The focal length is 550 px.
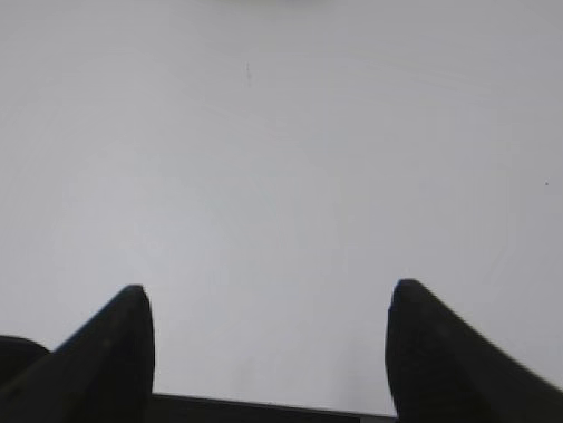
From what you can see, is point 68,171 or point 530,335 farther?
point 68,171

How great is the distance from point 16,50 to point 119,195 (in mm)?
156

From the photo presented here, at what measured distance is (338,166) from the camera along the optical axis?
368mm

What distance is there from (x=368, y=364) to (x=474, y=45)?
256 millimetres

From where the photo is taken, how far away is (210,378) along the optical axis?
0.306m

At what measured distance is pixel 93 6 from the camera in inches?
17.19

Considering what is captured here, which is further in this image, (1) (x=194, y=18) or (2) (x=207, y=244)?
(1) (x=194, y=18)

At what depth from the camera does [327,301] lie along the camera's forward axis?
12.82 inches

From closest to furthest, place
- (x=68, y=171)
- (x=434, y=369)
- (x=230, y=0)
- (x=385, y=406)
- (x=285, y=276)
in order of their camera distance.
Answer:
(x=434, y=369)
(x=385, y=406)
(x=285, y=276)
(x=68, y=171)
(x=230, y=0)

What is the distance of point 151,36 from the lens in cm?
42.2

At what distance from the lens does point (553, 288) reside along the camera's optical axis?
0.330 m

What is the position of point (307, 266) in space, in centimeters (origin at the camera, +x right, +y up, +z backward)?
(1.6, -3.4, -33.6)

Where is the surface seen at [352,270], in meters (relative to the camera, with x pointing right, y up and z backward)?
(0.044, -0.036, -0.334)

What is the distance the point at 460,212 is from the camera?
35.2cm

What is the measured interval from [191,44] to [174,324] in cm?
21.7

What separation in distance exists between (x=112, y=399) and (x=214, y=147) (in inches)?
11.53

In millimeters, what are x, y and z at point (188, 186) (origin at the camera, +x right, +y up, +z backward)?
(-61, 16, -361)

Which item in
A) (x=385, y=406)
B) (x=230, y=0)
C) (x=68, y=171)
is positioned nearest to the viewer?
(x=385, y=406)

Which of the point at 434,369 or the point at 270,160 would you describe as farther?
the point at 270,160

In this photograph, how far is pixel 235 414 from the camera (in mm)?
301

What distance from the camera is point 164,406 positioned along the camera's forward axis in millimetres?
303

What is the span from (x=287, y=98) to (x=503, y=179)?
0.157m

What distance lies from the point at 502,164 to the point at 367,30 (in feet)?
0.479
